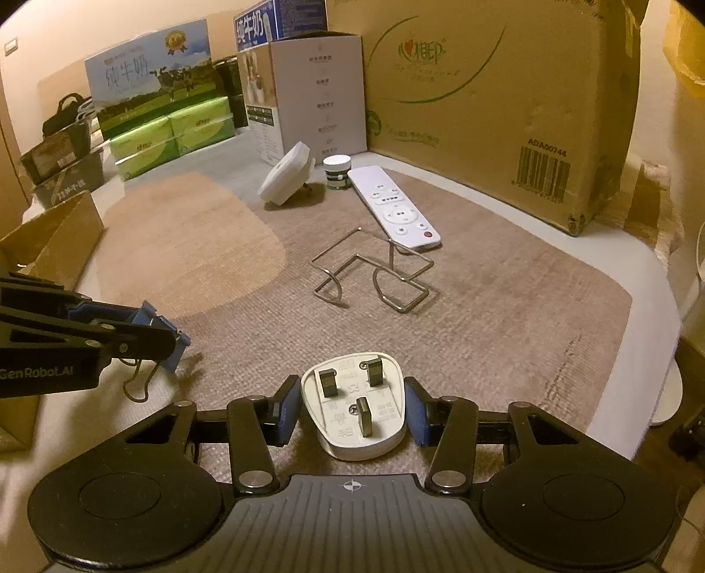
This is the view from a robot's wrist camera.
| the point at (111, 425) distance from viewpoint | 0.157m |
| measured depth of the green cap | green cap not visible |
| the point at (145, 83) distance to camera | 0.459m |
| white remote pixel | (395, 207) |
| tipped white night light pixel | (286, 180) |
